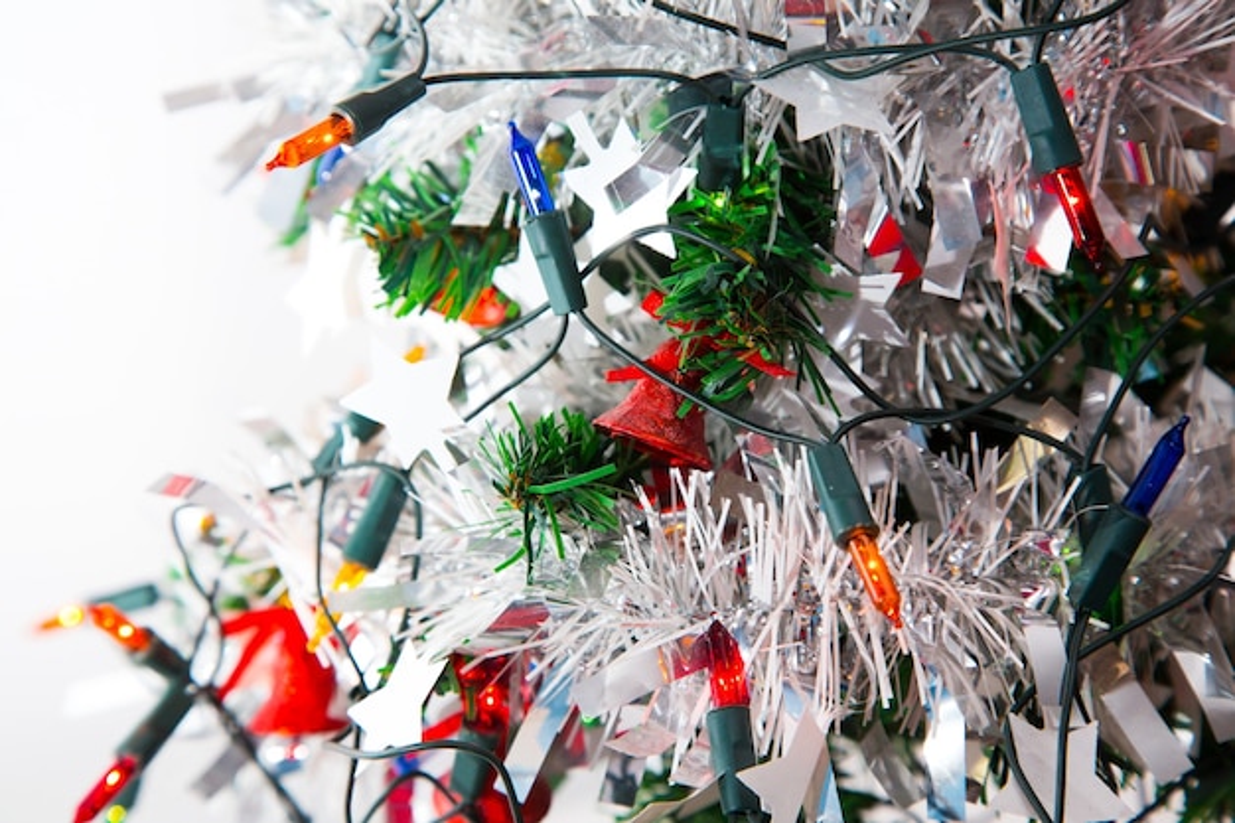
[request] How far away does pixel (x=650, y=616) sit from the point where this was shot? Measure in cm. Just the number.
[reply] 34.2
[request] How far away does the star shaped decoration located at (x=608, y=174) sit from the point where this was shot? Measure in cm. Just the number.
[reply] 34.4
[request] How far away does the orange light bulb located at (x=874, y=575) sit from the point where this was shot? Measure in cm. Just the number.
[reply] 30.8
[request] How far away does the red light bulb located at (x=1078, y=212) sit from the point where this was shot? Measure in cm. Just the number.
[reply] 32.2
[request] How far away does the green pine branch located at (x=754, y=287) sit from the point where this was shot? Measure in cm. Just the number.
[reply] 33.4
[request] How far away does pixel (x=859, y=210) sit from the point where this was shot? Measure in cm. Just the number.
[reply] 34.4
